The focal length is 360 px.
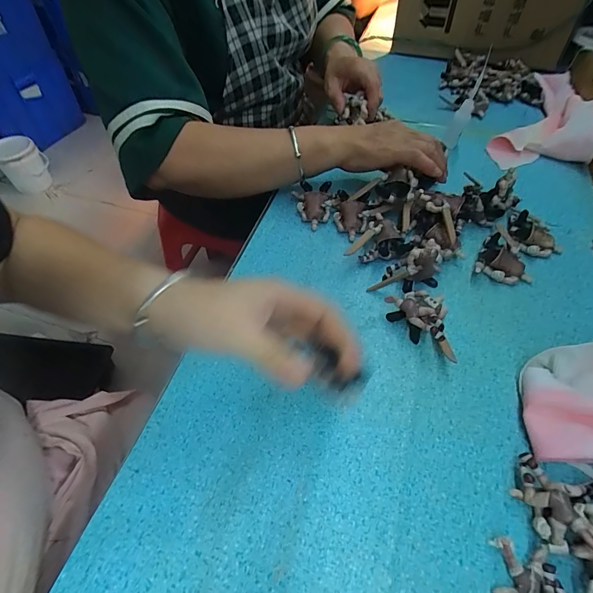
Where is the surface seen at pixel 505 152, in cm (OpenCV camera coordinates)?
(30.6, -21.1, 53.0)

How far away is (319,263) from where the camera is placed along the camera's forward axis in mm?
412

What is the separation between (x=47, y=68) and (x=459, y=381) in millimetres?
1899

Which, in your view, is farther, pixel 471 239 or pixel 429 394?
pixel 471 239

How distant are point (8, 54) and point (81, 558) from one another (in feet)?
5.93

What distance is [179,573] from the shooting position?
24.1cm

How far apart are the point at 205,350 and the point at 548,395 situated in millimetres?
294

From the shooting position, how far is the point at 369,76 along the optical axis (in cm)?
46.0

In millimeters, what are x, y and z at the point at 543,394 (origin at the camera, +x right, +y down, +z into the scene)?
(199, 79, 291)

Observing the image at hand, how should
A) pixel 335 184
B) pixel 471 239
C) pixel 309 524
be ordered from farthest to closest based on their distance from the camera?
pixel 335 184 → pixel 471 239 → pixel 309 524

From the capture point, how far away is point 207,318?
239 millimetres

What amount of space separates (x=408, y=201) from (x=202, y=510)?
1.183 ft

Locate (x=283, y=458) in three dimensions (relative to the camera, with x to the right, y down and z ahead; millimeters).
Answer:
(-11, 128, 285)

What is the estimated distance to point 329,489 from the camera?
272 millimetres

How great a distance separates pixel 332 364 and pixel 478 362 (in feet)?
0.58

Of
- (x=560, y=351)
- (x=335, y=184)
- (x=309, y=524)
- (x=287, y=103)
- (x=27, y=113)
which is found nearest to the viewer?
(x=309, y=524)

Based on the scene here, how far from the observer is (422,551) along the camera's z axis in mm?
248

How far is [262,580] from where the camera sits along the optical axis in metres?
0.24

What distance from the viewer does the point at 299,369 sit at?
0.22 m

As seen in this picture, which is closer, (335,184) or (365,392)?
(365,392)

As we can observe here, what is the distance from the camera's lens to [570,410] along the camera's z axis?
0.926 ft

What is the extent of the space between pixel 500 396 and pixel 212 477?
25.0 centimetres

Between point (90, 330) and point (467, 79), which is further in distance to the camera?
point (90, 330)
